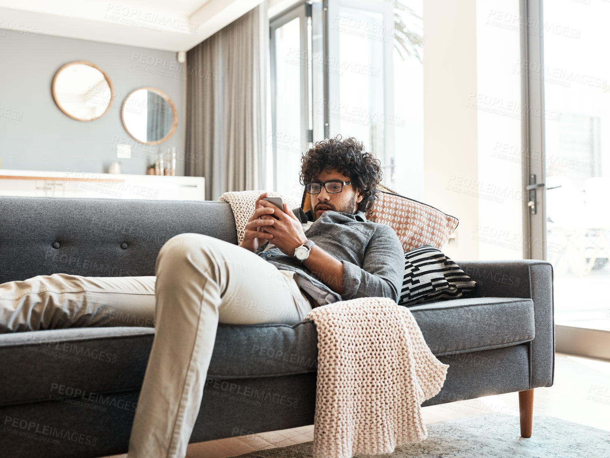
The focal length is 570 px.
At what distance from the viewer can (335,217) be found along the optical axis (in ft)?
5.75

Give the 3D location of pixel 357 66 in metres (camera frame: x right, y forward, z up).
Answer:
(0.41, 4.49, 1.29)

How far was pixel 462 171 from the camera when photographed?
133 inches

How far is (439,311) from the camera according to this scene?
1.52 meters

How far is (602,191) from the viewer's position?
296 centimetres

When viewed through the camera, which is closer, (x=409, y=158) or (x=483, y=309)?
(x=483, y=309)

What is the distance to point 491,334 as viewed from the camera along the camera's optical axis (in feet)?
5.22

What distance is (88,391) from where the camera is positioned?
1109 mm

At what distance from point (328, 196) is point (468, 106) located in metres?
1.86

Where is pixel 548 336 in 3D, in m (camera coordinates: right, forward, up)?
(0.76, 1.78, -0.34)

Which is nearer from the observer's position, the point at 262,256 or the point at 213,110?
the point at 262,256

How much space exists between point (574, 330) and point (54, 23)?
16.1 feet

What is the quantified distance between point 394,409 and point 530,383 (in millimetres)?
610

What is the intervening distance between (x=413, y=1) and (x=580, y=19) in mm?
1583

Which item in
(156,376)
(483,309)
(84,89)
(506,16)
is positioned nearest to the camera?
(156,376)

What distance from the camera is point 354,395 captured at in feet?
4.20

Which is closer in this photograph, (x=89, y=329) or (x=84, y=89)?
(x=89, y=329)

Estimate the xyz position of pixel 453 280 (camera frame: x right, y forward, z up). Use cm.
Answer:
(48, 184, -17)

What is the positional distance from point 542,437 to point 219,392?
3.54 ft

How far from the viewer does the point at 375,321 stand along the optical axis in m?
1.35

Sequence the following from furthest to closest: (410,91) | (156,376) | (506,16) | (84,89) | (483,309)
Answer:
(84,89)
(410,91)
(506,16)
(483,309)
(156,376)

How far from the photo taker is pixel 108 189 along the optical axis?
5258mm

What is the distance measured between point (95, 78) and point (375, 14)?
2.91 metres
